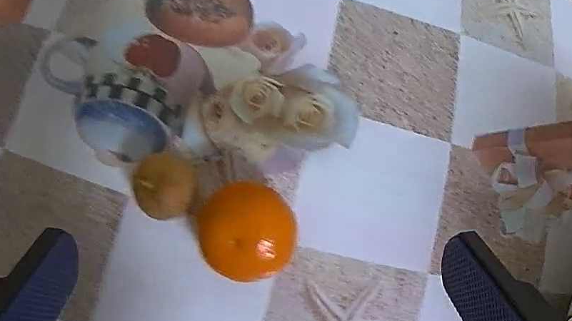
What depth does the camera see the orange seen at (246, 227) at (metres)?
0.144
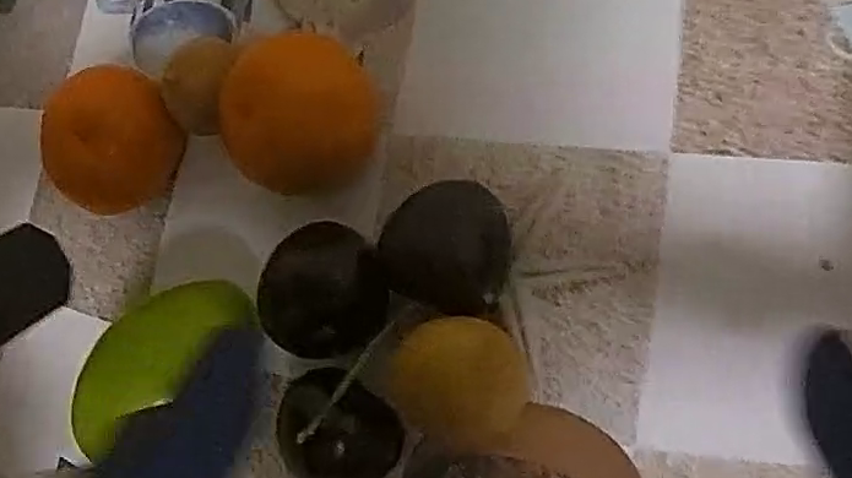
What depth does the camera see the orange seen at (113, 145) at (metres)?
0.167
